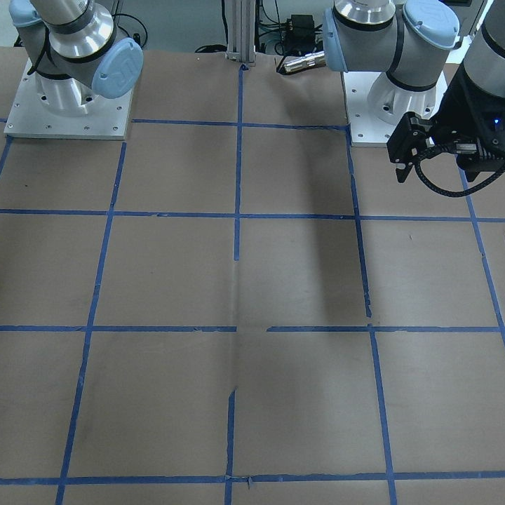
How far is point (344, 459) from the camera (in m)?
0.755
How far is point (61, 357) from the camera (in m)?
0.812
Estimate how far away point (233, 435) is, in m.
0.766
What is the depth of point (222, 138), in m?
1.067
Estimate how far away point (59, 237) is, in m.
0.927
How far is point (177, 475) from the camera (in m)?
0.734
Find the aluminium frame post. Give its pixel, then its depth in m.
(241, 14), 1.090 m
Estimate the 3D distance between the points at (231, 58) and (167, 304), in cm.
64.4
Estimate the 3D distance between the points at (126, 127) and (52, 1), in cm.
34.1
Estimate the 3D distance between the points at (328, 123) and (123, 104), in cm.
45.9
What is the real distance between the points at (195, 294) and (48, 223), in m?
0.329
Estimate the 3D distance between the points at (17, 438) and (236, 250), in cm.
47.1
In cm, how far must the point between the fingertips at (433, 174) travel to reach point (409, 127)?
11.9
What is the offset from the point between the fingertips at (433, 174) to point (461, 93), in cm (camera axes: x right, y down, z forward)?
-2.1, -5.6, -14.7
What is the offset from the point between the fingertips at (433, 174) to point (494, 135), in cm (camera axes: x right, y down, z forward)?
-0.3, -0.7, -17.9
